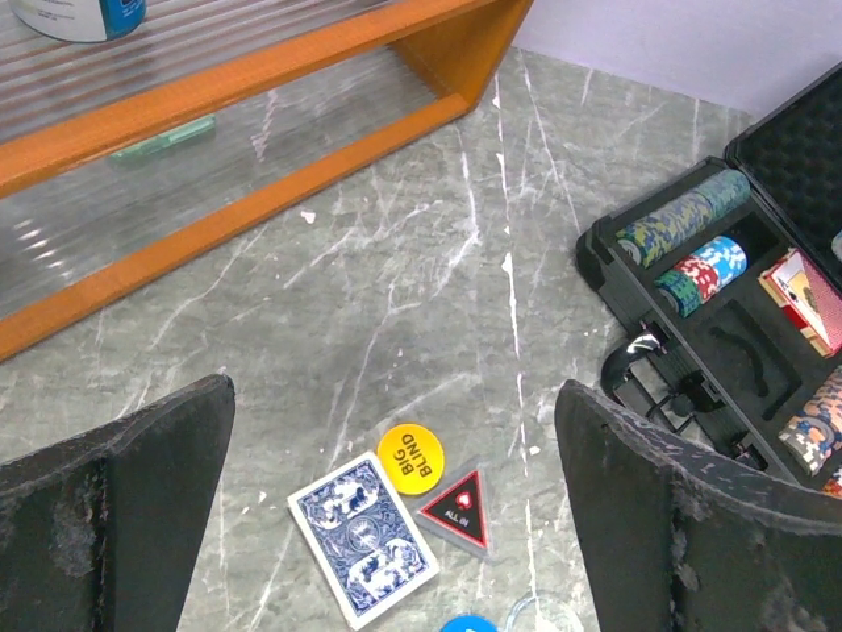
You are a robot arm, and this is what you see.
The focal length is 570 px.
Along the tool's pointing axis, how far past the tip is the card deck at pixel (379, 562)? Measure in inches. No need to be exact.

About 1 inch.

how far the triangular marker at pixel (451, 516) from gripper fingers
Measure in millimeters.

That's about 274 millimeters.

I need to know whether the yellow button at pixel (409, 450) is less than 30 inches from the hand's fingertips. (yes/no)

yes

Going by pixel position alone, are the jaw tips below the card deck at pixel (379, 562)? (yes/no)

No.

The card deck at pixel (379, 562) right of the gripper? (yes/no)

no

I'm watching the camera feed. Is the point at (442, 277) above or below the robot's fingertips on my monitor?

In the picture, the point at (442, 277) is above the robot's fingertips.

